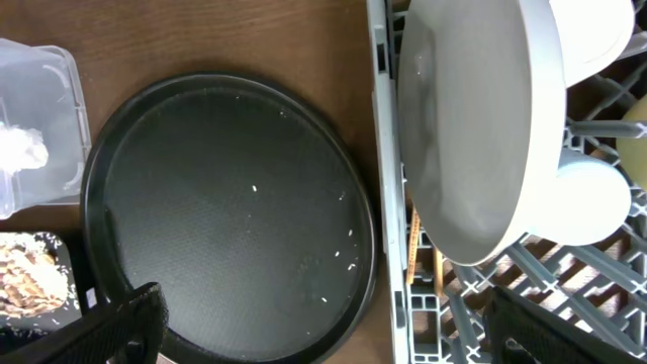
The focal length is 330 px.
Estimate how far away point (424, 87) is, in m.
0.254
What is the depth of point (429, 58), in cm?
23.9
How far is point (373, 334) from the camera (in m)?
0.367
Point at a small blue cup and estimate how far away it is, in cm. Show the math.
Pixel: (592, 197)
Edge pixels: (563, 243), (603, 162)
Apparent size = sqrt((603 - 563)**2 + (243 - 162)**2) = 90 px
True size ~ 5.5 cm
Distance = focal length * true size / apparent size = 330 * 5.5 / 90 = 20.2 cm
